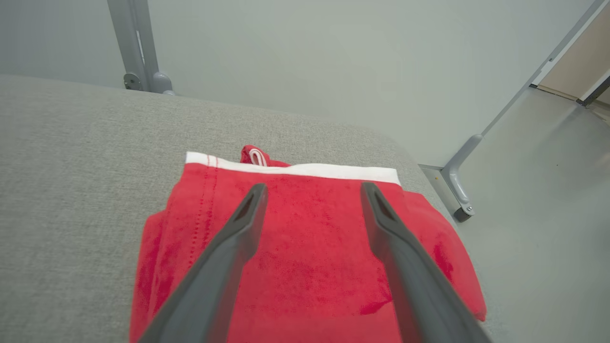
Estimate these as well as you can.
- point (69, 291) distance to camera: 12.7 cm
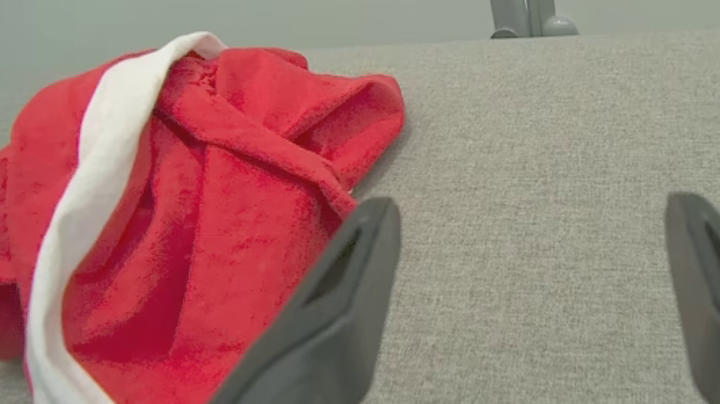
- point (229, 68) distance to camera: 28.5 cm
